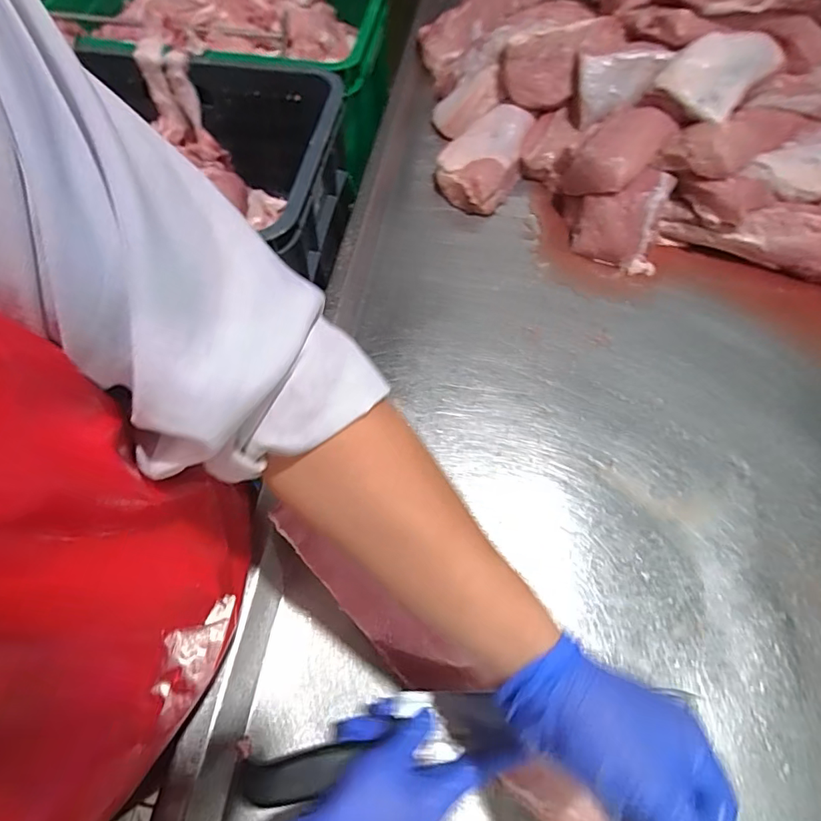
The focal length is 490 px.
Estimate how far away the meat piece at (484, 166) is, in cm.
85.0
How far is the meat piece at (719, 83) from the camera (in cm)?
74.6
